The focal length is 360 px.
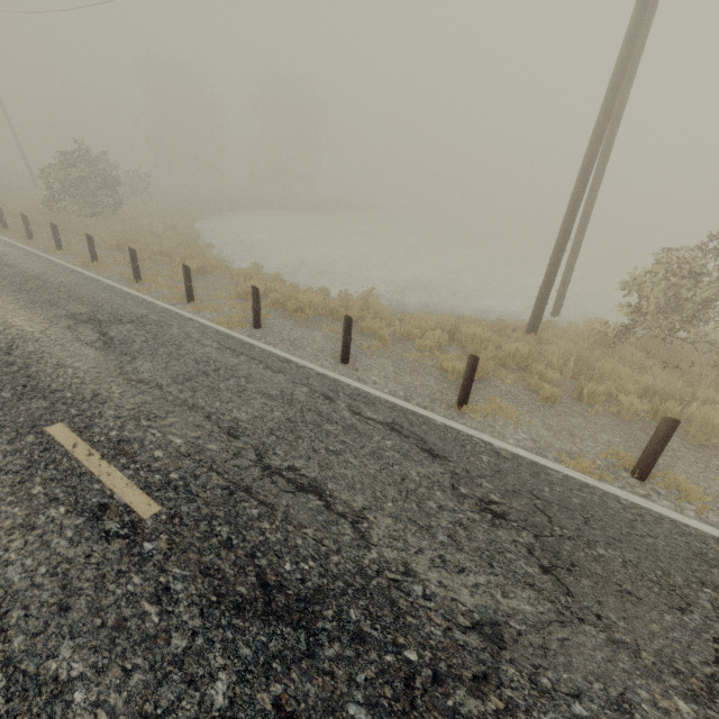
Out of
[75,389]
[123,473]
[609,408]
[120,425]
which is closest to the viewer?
[123,473]

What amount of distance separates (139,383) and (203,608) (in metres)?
3.87

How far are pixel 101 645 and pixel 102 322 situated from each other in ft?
22.0

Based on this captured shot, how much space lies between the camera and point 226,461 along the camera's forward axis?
431 centimetres

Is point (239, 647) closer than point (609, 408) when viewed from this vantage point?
Yes

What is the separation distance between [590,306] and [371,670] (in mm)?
15577

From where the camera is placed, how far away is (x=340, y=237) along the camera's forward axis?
2498 cm

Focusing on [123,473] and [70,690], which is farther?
[123,473]

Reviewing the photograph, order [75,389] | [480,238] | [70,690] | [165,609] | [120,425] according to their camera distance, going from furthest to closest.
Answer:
[480,238] > [75,389] > [120,425] > [165,609] > [70,690]

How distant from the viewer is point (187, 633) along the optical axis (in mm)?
2705

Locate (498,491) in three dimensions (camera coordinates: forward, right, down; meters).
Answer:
(4.34, 1.67, 1.59)

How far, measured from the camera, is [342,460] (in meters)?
4.54

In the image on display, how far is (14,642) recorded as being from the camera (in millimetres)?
2572

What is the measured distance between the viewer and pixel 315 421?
5.21 metres

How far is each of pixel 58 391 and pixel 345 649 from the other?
525 centimetres

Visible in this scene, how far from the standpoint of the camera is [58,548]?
319cm

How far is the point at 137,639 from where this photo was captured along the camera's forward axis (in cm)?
264

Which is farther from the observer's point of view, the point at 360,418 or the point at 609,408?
the point at 609,408

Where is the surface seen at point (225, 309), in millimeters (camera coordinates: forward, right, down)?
(9562, -3571, -1330)

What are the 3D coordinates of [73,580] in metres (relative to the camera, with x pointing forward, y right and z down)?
(2.97, -2.36, 1.82)
